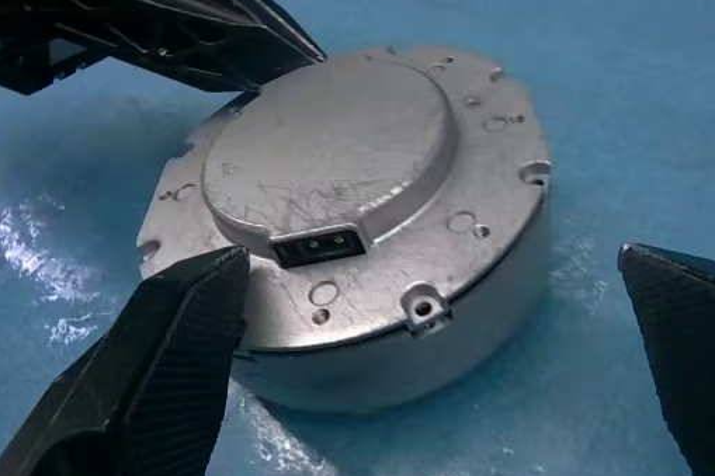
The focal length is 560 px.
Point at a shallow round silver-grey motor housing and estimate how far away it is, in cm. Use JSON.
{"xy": [381, 181], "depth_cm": 10.7}
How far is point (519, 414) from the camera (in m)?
0.12
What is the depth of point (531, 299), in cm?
12.1
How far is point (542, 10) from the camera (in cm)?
21.6
